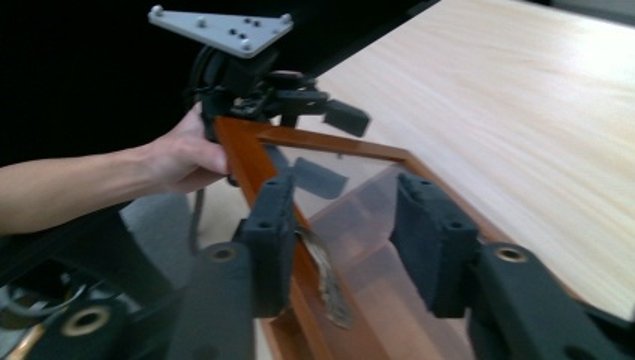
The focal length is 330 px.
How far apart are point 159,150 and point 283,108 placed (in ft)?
0.401

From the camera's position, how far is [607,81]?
36.8 centimetres

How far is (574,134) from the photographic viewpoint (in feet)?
1.125

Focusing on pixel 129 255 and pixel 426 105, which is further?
pixel 129 255

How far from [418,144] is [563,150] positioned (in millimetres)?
148

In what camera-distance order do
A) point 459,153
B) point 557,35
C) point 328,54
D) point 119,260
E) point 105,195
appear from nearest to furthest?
point 105,195
point 459,153
point 557,35
point 119,260
point 328,54

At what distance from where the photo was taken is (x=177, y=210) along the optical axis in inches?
67.55

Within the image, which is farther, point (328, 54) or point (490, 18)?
point (328, 54)

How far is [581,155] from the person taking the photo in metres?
0.326

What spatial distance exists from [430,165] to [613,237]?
0.564 feet

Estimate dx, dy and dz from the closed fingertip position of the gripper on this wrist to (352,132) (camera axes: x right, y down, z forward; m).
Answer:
(0.024, -0.050, 0.191)

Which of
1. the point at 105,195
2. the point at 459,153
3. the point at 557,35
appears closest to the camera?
the point at 105,195

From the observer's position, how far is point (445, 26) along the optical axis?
54.2cm

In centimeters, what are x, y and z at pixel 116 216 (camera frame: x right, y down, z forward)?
(-28.5, 5.3, 45.9)

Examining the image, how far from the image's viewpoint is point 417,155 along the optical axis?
0.396m

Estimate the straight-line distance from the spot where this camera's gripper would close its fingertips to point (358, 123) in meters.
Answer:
0.193

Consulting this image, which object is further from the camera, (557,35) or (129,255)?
(129,255)

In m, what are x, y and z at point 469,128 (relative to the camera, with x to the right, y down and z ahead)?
(0.185, -0.062, 0.395)

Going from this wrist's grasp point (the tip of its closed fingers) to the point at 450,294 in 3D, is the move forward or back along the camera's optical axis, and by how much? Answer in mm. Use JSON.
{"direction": "back", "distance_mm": 37}

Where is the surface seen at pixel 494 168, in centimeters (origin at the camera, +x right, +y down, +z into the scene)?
(19.2, -1.2, 35.0)

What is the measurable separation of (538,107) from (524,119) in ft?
0.077

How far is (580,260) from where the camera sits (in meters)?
0.271

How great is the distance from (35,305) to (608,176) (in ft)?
6.461

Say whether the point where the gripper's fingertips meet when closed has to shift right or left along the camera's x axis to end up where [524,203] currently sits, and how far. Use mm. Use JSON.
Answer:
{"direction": "right", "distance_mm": 194}

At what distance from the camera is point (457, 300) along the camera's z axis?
76 millimetres

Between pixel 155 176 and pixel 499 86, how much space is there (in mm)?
423

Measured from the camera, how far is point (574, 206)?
0.299m
